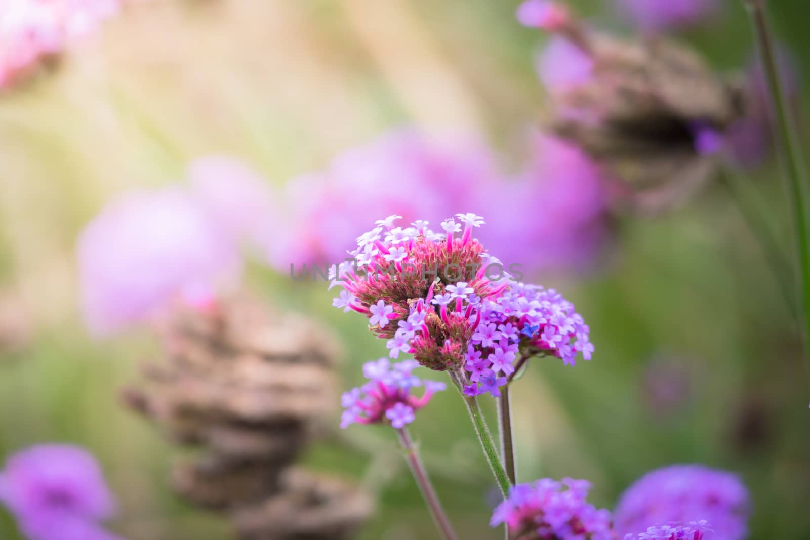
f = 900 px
**Question:** Estimate depth: the hairy stem @ 483,437. [cm]
**Answer:** ~16.3 centimetres.

**Question:** How long is the purple verbena flower cluster @ 456,303 at its longest point (cm)?
**Answer:** ~4.9 centimetres.

